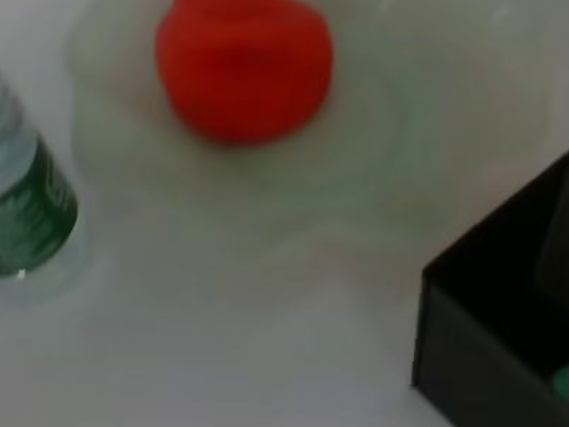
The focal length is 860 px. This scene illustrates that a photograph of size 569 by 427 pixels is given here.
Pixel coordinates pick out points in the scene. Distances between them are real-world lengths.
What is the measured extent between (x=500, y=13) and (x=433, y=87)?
1.87 inches

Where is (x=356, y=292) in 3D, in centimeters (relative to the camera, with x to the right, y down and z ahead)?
(3.2, 3.5, 37.8)

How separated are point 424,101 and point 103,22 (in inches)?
6.30

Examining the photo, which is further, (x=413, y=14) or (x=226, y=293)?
(x=413, y=14)

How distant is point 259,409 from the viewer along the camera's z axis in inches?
13.93

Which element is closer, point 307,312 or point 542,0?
point 307,312

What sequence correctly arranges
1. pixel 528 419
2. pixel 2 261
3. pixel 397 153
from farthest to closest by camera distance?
pixel 397 153 → pixel 2 261 → pixel 528 419

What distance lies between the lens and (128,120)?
1.306 feet

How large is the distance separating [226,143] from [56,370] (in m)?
0.13

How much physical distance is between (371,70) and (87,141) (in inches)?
5.99

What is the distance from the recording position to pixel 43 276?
1.228 feet

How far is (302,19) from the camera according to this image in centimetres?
39.1

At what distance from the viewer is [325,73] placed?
1.331ft

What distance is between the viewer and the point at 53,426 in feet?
1.17

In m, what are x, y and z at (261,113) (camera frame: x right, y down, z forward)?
(-0.011, -0.047, 0.398)

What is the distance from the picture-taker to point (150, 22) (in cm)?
41.9

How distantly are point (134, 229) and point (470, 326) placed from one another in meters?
0.20

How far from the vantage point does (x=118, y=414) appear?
0.36 metres

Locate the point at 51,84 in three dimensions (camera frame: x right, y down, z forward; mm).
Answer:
(-122, -68, 456)

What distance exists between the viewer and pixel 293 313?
375mm

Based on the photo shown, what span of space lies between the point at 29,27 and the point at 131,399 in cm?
23.0

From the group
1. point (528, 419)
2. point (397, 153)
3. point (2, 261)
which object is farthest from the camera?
point (397, 153)

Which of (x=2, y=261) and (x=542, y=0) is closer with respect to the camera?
(x=2, y=261)
